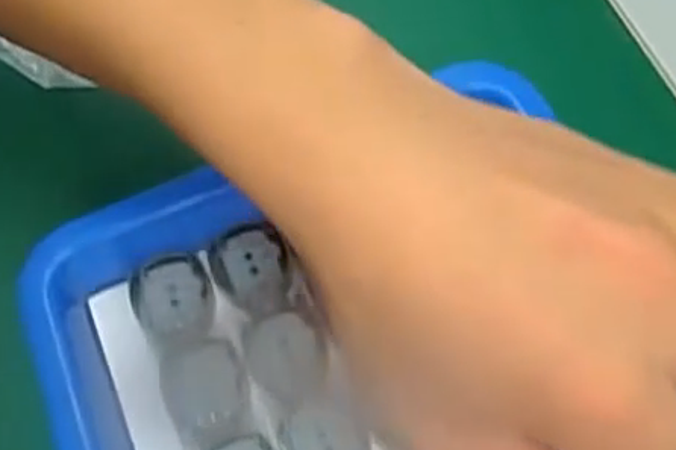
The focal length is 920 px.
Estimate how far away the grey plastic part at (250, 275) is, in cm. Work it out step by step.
Endpoints: (250, 225), (250, 315)
Actual size: about 2.8 cm
Size in the image = 315 - 225 = 90 px
Distance = focal length * actual size / size in the image = 920 * 2.8 / 90 = 28.6 cm
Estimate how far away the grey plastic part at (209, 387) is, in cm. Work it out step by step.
Endpoints: (179, 347), (219, 442)
Actual size: about 3.0 cm
Size in the image = sqrt((219 - 179)^2 + (442 - 347)^2) = 103 px
Distance = focal length * actual size / size in the image = 920 * 3.0 / 103 = 26.8 cm
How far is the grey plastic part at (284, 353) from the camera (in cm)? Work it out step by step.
Endpoints: (285, 310), (284, 406)
Actual size: about 2.9 cm
Size in the image = sqrt((285 - 284)^2 + (406 - 310)^2) = 96 px
Distance = focal length * actual size / size in the image = 920 * 2.9 / 96 = 27.8 cm
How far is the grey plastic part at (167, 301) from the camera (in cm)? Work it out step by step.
Endpoints: (170, 255), (170, 346)
Actual size: about 2.8 cm
Size in the image = 346 - 255 = 91 px
Distance = focal length * actual size / size in the image = 920 * 2.8 / 91 = 28.3 cm
